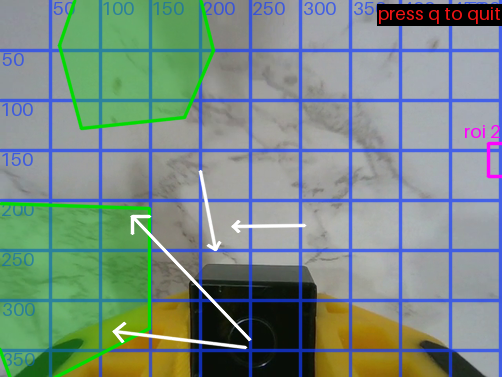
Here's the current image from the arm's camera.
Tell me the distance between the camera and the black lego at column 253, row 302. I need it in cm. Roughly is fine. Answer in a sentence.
It's about 8cm away.
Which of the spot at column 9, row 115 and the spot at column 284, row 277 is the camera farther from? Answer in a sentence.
The spot at column 9, row 115 is the more distant one.
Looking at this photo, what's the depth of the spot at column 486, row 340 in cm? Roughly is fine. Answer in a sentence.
It's 11cm away.
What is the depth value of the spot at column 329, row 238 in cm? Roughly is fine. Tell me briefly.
12cm, roughly.
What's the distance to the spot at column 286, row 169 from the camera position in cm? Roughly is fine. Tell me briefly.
Looks like 13cm.
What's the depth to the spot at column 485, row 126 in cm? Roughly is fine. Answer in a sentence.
That's 12cm.
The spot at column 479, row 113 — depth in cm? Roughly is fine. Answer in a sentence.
The camera is 12cm from the spot at column 479, row 113.
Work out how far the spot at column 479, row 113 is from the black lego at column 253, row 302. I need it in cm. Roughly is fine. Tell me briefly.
Roughly 11cm.
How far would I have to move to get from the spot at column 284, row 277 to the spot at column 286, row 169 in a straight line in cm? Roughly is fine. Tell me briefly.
Roughly 6cm in a straight line.
